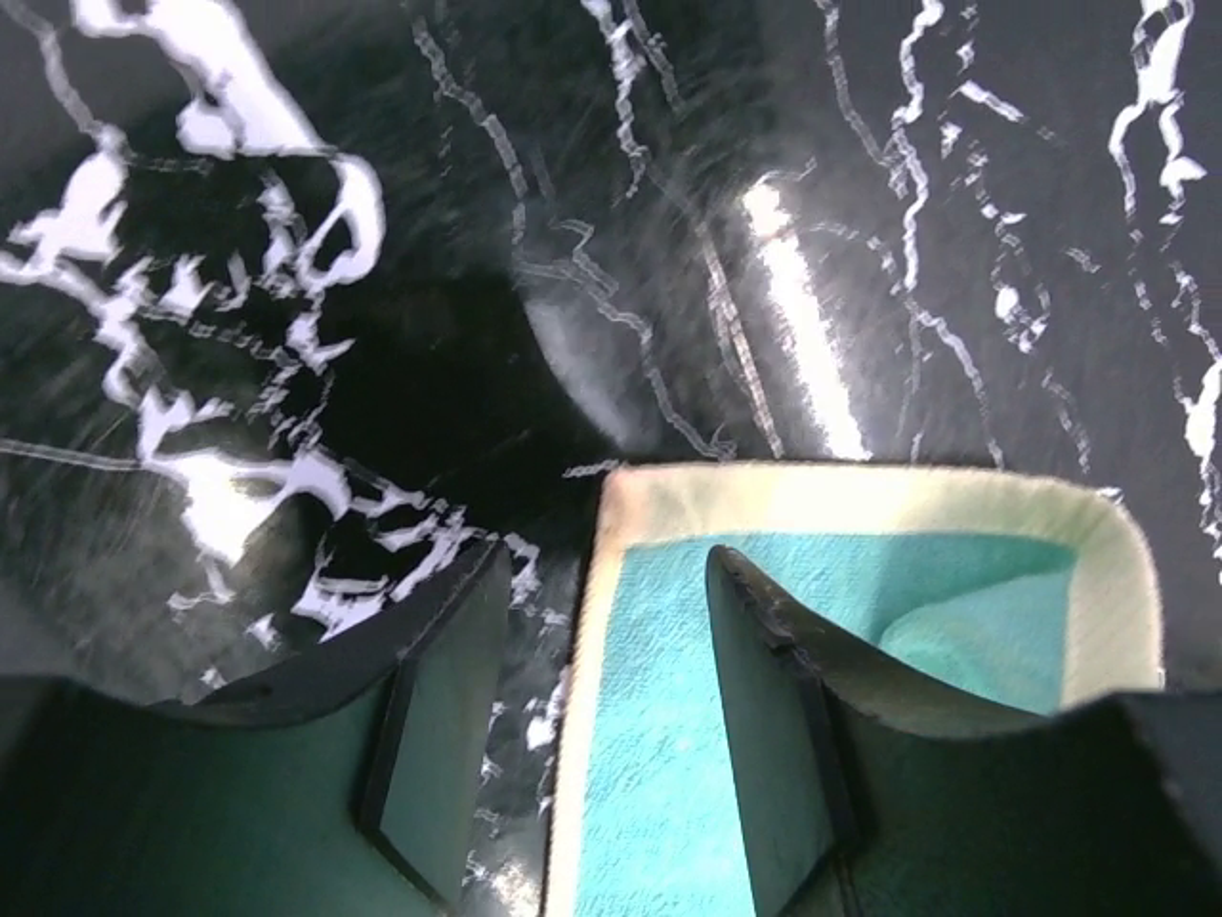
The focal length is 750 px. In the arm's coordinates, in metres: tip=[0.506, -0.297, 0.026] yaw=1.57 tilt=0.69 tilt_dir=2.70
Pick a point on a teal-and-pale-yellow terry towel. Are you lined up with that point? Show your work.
Teal-and-pale-yellow terry towel: pixel (1007, 583)
Going straight down, the gripper lands at: (589, 545)
Error right in the image: about 0.112 m
Error up in the image: about -0.020 m
Image right, in the arm's axes = (cos(yaw), sin(yaw)) = (cos(1.57), sin(1.57)) = (0.001, 1.000)
Image up, in the arm's axes = (-sin(yaw), cos(yaw)) = (-1.000, 0.001)
Move = error right * image right + error up * image up = 0.112 * (0.001, 1.000) + (-0.020) * (-1.000, 0.001) = (0.020, 0.112) m
New position = tip + move = (0.506, -0.297) + (0.020, 0.112) = (0.526, -0.185) m
Length of the move = sqrt(0.020^2 + 0.112^2) = 0.114 m
Lined up (within 0.02 m)? 0.114 >= 0.02, so no
